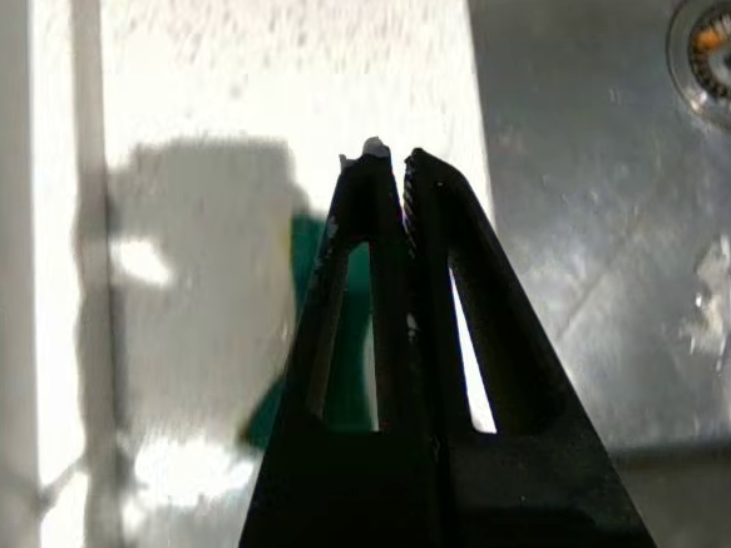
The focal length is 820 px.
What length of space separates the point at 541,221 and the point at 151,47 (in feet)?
1.065

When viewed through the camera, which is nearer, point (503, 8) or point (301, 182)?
point (301, 182)

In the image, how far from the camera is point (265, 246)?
29.6 cm

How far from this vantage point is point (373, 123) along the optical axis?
0.310 m

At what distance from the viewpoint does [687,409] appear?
1.789 ft

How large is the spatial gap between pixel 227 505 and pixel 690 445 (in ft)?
1.201

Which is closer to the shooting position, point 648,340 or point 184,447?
point 184,447

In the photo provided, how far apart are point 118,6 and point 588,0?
1.239ft

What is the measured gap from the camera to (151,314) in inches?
11.19

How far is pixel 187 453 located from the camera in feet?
0.912

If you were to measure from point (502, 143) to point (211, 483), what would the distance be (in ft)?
1.142

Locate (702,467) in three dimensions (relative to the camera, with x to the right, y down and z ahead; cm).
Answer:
(20.7, 11.8, 52.1)

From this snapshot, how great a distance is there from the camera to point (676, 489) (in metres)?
0.496

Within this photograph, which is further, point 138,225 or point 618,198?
point 618,198

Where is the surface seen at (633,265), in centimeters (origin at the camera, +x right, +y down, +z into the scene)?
(17.9, -0.7, 55.5)

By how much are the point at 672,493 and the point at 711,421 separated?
76mm

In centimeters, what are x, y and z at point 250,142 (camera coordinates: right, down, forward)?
(-4.3, -5.0, 30.1)

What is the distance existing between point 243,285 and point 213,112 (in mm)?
67

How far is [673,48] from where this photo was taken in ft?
1.878

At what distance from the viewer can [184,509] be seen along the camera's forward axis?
0.276 meters

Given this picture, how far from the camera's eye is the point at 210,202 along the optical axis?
11.62 inches
